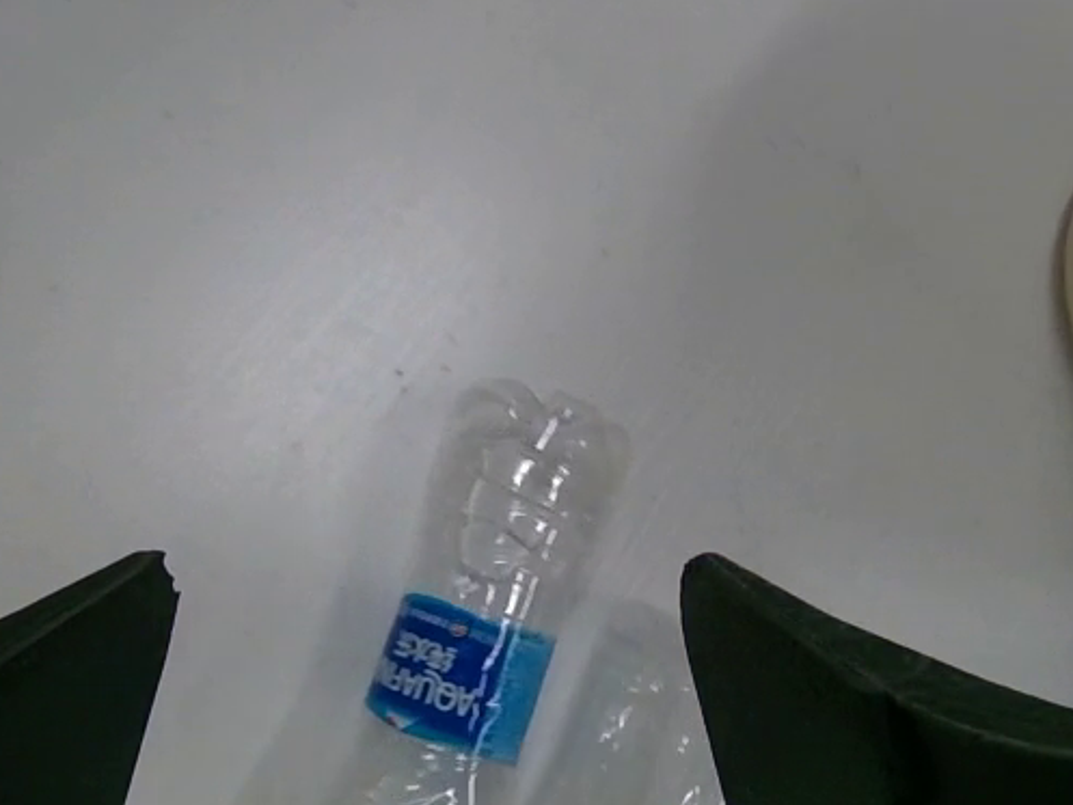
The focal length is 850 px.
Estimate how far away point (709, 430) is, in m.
0.343
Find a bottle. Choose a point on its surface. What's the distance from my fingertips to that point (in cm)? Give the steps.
Where the fingertips would meet: pixel (424, 570), depth ≈ 14.9 cm
Bottle: pixel (530, 471), depth ≈ 33.4 cm
Forward = object depth − fingertip depth = 33.4 − 14.9 = 18.5 cm
Right of the fingertips ≈ 3.4 cm
Down from the fingertips ≈ -1.9 cm
Total distance = √(forward² + right² + down²) = √(18.5² + 3.4² + (-1.9)²) = 18.9 cm
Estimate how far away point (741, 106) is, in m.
0.367
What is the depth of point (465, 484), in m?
0.330
